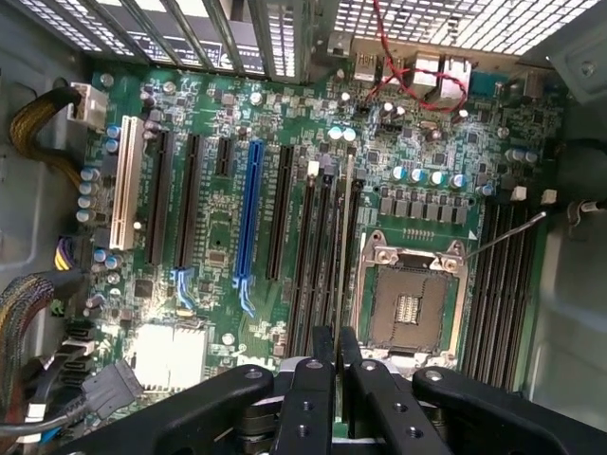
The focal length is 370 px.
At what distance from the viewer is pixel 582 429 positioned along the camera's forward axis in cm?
7.6

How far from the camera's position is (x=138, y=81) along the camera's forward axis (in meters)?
0.24

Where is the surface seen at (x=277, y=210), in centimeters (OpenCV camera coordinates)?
(-1.7, -1.4, 24.7)

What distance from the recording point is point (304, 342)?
254 millimetres

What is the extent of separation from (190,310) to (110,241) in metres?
0.07

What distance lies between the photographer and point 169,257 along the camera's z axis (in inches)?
9.89

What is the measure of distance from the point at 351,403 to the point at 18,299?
161mm

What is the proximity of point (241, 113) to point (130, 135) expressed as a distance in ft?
0.23

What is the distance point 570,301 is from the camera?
23.7cm

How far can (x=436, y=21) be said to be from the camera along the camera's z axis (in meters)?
0.19

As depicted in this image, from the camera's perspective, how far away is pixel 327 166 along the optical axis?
23.0 centimetres

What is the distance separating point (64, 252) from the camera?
0.715ft

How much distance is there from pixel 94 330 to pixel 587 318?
1.029ft

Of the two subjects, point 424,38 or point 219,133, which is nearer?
point 424,38

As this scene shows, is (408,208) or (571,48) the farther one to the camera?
(408,208)

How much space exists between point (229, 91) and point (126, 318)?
0.17 m

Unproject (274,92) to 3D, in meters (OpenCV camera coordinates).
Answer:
(-0.019, -0.093, 0.249)

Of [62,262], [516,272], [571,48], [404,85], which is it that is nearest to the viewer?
[571,48]

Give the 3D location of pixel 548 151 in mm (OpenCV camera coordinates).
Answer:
(170, -56, 255)

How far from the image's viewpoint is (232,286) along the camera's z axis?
0.783ft

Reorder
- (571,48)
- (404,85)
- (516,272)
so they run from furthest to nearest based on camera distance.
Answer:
(516,272)
(404,85)
(571,48)

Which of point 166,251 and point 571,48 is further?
point 166,251

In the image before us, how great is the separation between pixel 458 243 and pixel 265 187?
138mm
